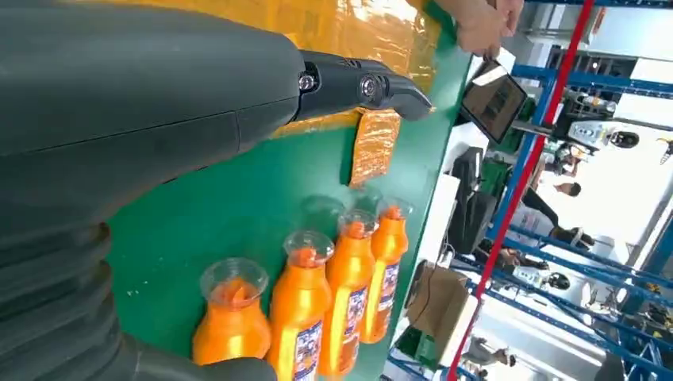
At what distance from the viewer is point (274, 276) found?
43.6cm

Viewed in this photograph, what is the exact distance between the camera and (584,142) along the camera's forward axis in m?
3.330

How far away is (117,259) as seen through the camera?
0.829 feet

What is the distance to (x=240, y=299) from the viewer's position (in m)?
0.321

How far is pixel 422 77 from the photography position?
2.006 ft

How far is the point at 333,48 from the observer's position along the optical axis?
0.376 m

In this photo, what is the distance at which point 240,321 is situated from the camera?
1.092ft
